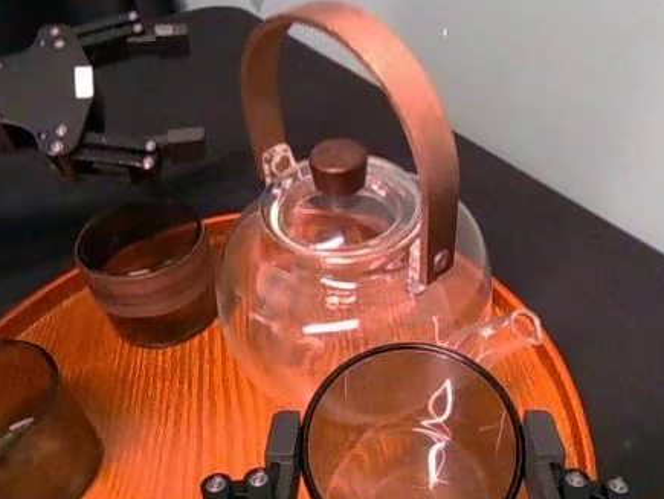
is pixel (431, 6) further away than 100 cm from cam
Reply YES or NO. NO
checking depth order, pixel (234, 309) or pixel (461, 130) nearer the camera? pixel (234, 309)
Between pixel (535, 182) and pixel (266, 235), which is further from where the shot was taken? pixel (535, 182)
Pixel (634, 334) or pixel (422, 338): which one is nearer the camera? pixel (422, 338)
What's the 3D distance pixel (634, 334) to pixel (266, 235) (cm)? Roughly is fine. 21 cm
What is the true 3D distance from pixel (234, 309) to pixel (431, 6) (cm)? Roughly is fine. 32 cm
